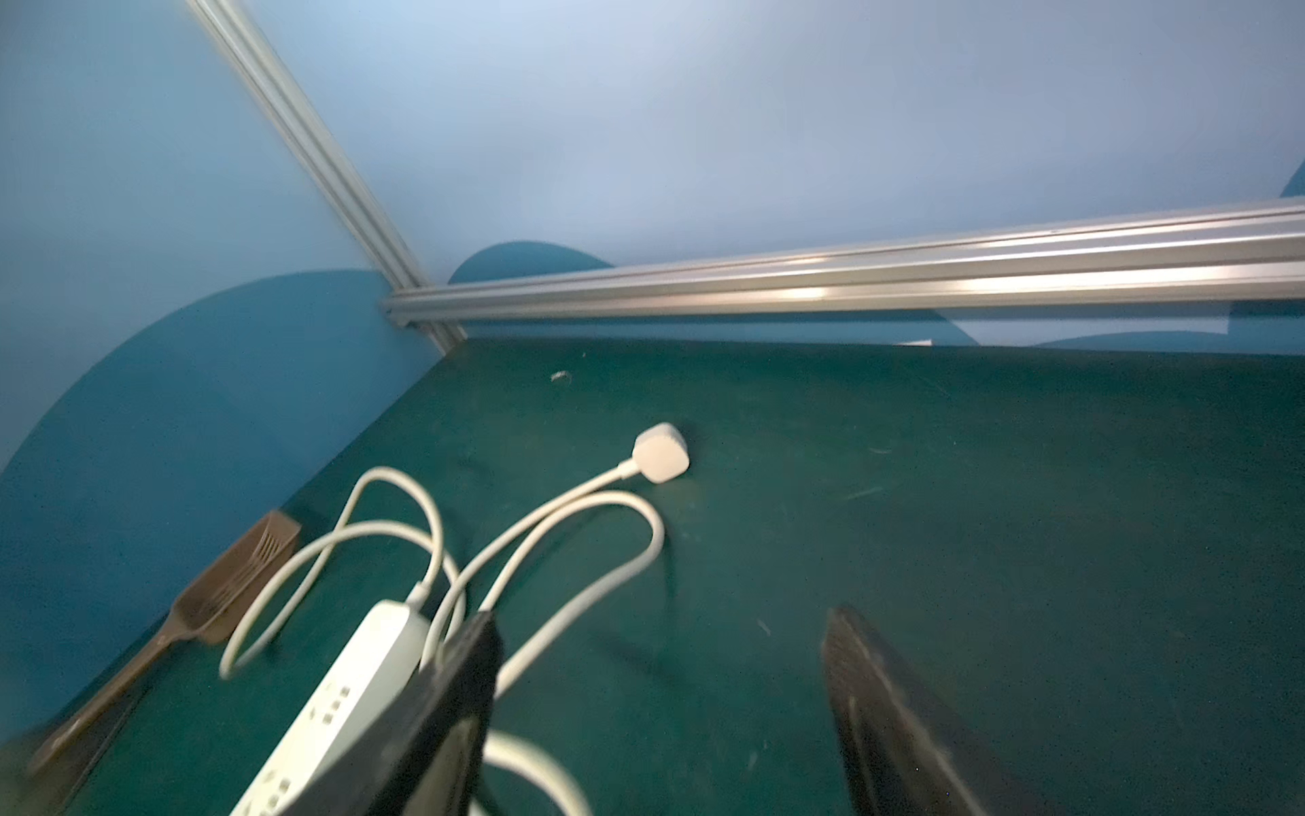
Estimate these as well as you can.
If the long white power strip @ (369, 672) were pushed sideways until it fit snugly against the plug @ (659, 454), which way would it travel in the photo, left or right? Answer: right
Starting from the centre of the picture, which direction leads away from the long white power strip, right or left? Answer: right
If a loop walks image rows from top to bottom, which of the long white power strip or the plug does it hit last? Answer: the long white power strip
